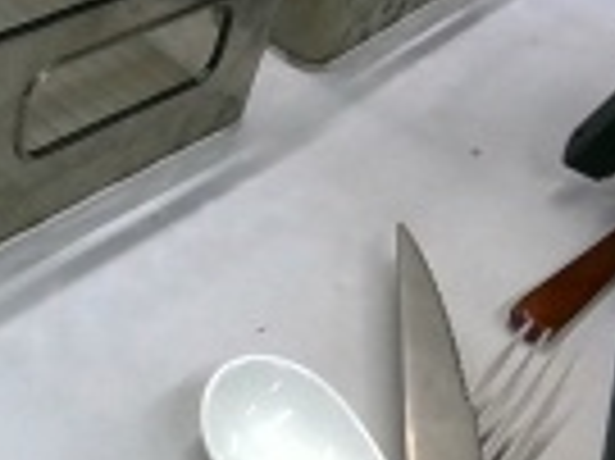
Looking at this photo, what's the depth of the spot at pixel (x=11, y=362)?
about 0.257m

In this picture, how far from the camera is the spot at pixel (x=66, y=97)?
about 0.341m

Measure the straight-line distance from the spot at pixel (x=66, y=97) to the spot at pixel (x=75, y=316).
about 0.098m

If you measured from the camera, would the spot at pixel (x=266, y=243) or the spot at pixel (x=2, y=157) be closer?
the spot at pixel (x=2, y=157)

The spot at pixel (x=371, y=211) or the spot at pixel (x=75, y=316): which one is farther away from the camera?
the spot at pixel (x=371, y=211)

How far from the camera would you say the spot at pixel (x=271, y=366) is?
about 0.260m

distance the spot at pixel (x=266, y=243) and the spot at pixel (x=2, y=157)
about 0.097m

